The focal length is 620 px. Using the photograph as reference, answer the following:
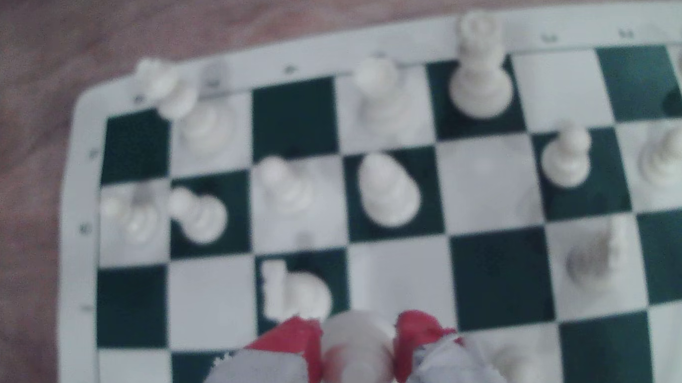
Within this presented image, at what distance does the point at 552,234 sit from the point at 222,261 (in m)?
0.13

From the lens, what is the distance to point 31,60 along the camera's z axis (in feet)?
1.00

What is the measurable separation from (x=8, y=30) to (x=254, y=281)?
241mm

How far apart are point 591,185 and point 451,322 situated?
76 mm

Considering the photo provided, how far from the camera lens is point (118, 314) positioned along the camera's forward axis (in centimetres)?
24.0

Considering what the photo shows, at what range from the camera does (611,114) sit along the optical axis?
22.7 centimetres

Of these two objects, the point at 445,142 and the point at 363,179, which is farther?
the point at 445,142

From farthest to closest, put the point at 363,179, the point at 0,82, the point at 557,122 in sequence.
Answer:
the point at 0,82 → the point at 557,122 → the point at 363,179

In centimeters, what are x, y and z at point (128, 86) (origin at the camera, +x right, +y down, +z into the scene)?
(-10.3, -5.2, 27.9)

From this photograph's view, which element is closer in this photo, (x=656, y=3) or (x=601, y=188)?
(x=601, y=188)

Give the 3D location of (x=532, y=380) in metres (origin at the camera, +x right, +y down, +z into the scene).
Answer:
(0.059, 0.058, 0.175)

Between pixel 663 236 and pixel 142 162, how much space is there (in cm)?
22.2

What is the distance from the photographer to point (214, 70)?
0.891 feet

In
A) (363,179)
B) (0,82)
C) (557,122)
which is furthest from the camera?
(0,82)

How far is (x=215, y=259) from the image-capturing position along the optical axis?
24.0 cm

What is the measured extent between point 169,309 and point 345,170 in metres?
0.09

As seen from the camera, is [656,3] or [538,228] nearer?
[538,228]

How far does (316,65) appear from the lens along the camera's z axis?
261 millimetres

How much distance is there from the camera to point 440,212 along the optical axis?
229mm

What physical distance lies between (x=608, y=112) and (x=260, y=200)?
14.6cm

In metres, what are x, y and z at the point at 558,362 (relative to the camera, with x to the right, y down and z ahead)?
(0.078, 0.061, 0.201)

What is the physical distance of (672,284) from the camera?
0.657ft

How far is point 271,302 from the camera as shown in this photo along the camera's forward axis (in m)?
0.19
